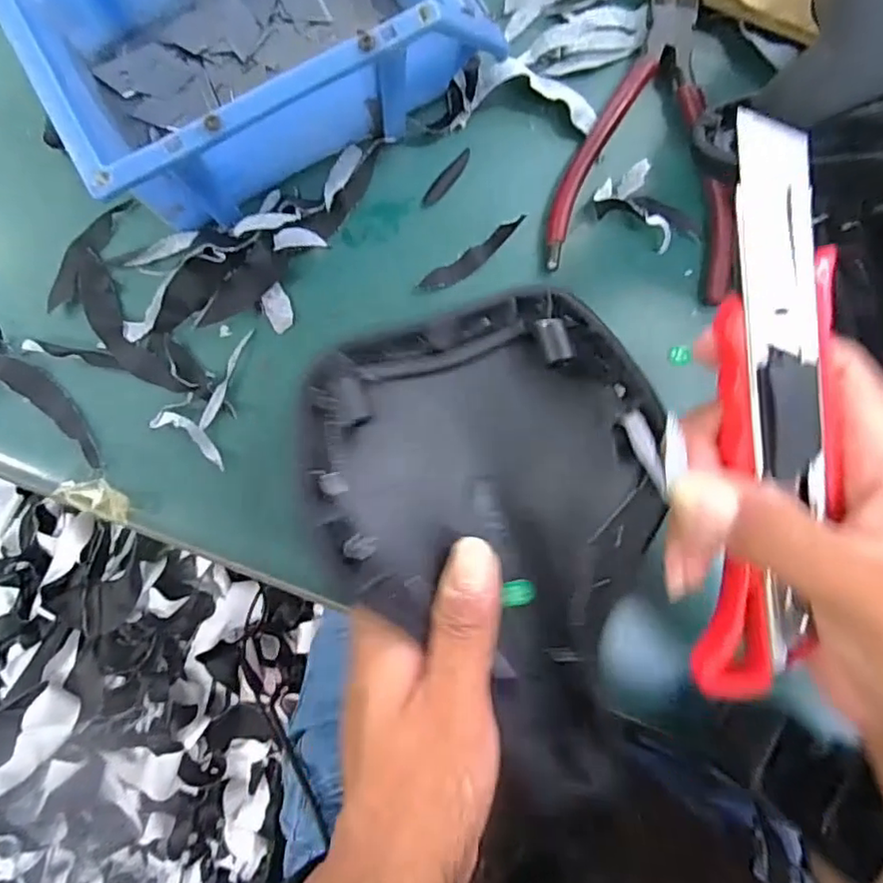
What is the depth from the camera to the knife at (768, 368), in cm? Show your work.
Edge pixels: (794, 130), (761, 696)
True size parallel to the image plane ≈ 16.5 cm
Apparent size = √((794 − 761)² + (696 − 130)²) = 567 px
Focal length ≈ 610 px
Depth = focal length × true size / apparent size = 610 × 16.5 / 567 = 17.8 cm
